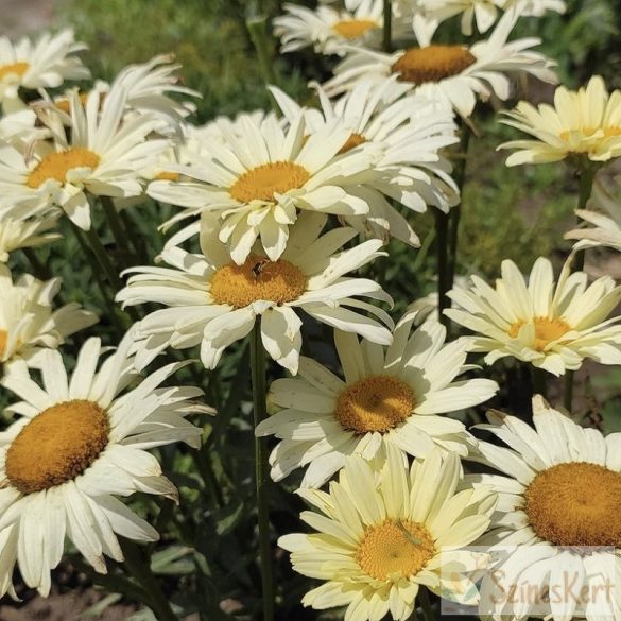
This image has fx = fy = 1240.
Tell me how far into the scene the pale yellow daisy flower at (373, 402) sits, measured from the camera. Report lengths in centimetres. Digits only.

35.9

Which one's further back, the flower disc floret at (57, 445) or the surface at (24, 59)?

surface at (24, 59)

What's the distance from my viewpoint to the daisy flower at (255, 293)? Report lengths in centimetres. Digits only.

34.8

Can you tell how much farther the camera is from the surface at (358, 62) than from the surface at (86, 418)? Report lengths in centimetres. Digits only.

11.6

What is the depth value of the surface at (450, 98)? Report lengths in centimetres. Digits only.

44.2

